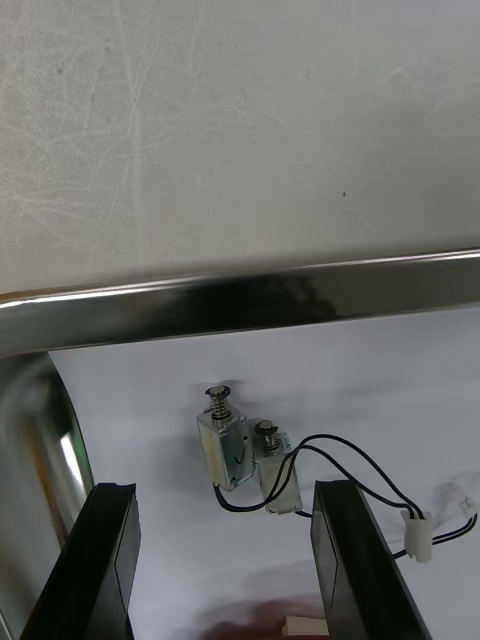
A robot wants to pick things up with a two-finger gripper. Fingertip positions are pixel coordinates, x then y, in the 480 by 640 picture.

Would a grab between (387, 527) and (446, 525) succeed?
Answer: Yes

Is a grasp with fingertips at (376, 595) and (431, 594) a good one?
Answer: No

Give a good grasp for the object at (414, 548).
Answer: [[372, 530], [458, 530]]

